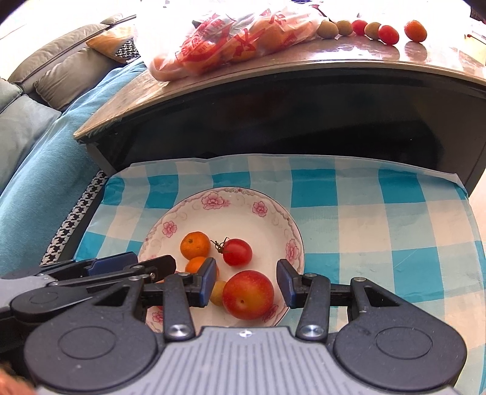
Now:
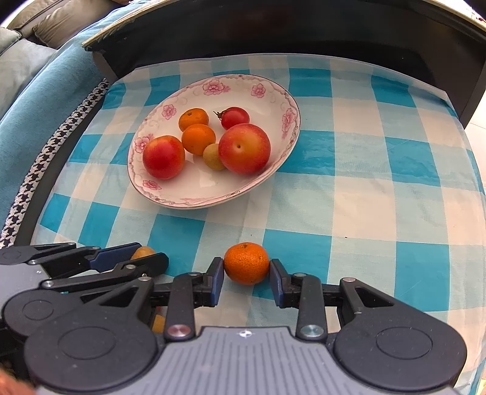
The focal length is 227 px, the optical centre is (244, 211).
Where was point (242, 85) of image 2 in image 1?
[243, 200]
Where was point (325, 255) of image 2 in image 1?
hidden
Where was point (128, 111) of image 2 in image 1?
[129, 212]
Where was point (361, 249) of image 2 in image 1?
hidden
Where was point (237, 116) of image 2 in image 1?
[239, 250]
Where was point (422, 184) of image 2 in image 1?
[426, 301]
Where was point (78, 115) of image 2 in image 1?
[79, 209]
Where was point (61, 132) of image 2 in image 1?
[64, 230]
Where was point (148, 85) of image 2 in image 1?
[147, 183]
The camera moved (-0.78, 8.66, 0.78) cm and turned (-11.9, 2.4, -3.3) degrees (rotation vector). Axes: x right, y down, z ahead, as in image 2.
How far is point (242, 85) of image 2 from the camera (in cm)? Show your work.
Match in image 1: (243, 200)
Lens distortion: too large to triangulate
Depth by eye: about 24.4 cm
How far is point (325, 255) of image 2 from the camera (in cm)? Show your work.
Match in image 1: hidden, so can't triangulate
Depth by eye: about 16.9 cm
